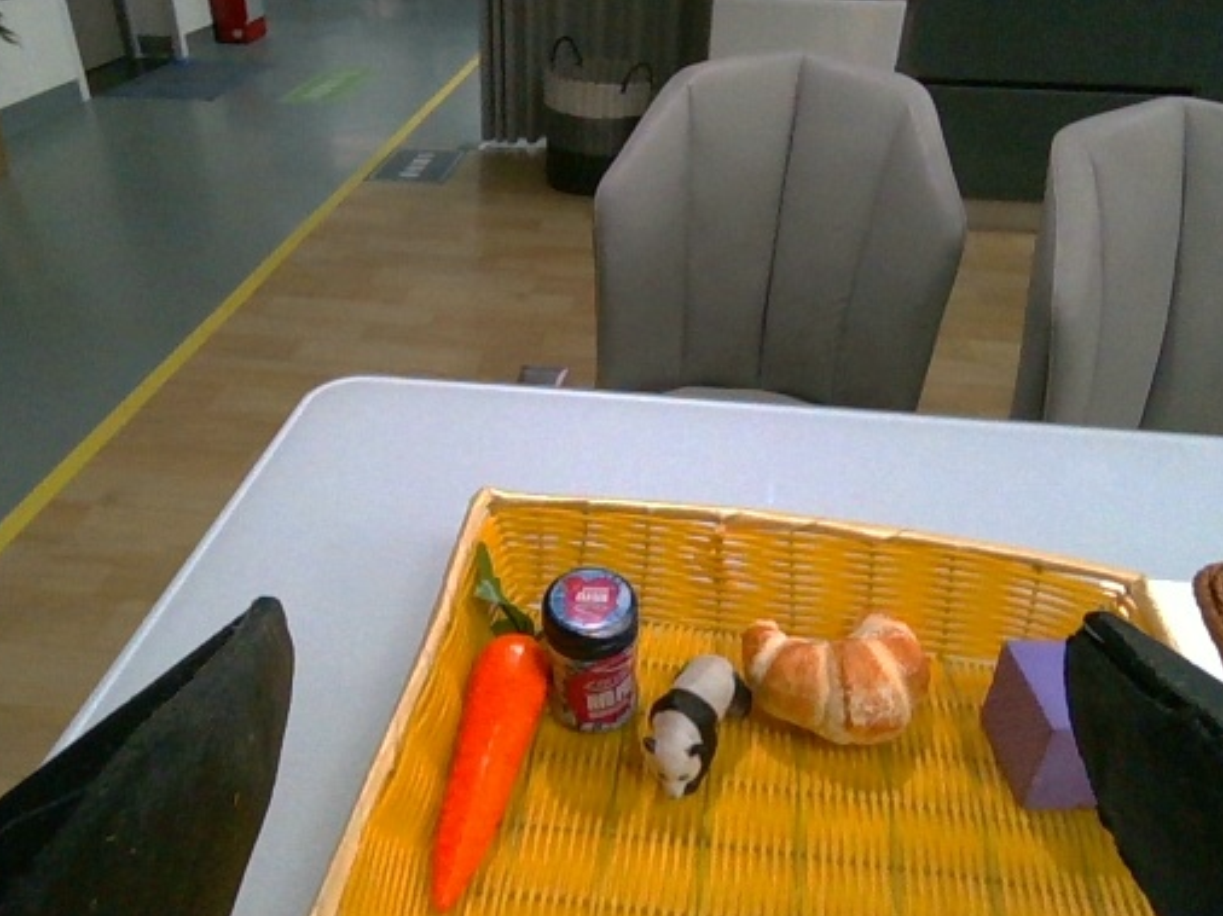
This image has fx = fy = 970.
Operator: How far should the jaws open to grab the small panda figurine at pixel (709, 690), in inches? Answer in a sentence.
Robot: The small panda figurine at pixel (709, 690) has a width of 1.3 in.
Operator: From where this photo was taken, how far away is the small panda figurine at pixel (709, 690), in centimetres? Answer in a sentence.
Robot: From the lens, the small panda figurine at pixel (709, 690) is about 46.7 cm away.
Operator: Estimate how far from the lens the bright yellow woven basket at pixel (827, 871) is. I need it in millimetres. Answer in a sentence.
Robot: The bright yellow woven basket at pixel (827, 871) appears at a camera distance of 430 mm.
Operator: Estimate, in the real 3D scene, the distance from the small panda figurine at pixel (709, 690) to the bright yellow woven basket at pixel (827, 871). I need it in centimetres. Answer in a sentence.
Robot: The distance of the small panda figurine at pixel (709, 690) from the bright yellow woven basket at pixel (827, 871) is about 9.4 cm.
